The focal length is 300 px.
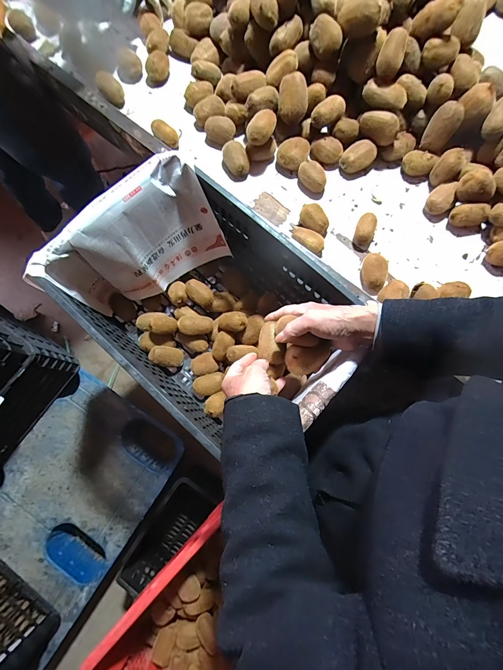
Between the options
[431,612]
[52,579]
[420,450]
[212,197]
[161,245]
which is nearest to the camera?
[431,612]

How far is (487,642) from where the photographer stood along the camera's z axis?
0.120 meters

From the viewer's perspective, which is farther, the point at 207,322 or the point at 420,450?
the point at 207,322

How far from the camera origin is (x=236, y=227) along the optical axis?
1.939 feet

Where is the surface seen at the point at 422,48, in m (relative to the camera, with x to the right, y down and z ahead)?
(0.323, -0.542, 0.563)

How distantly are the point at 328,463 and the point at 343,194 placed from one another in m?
0.523

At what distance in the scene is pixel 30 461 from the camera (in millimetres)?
1132

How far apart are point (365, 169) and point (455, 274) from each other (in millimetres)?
282

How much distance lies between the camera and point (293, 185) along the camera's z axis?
629 millimetres

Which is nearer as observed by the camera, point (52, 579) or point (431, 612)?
point (431, 612)

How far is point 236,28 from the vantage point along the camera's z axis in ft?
2.024

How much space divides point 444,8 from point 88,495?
1583 millimetres

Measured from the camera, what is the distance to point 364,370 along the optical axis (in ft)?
1.834

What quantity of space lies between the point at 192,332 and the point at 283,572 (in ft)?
1.562

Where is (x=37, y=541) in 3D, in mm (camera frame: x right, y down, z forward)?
(-761, 738, 1064)

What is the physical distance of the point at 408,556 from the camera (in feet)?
0.531

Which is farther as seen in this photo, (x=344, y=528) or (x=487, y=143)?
(x=487, y=143)

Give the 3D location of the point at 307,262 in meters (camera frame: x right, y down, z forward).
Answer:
(0.095, -0.122, 0.501)

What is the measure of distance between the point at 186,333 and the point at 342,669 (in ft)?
1.873

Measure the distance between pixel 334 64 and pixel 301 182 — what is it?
23.9 centimetres

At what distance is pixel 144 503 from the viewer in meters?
1.075

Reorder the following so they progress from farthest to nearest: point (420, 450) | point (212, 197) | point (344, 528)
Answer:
point (212, 197), point (344, 528), point (420, 450)

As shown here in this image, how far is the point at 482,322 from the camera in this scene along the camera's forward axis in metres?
0.346
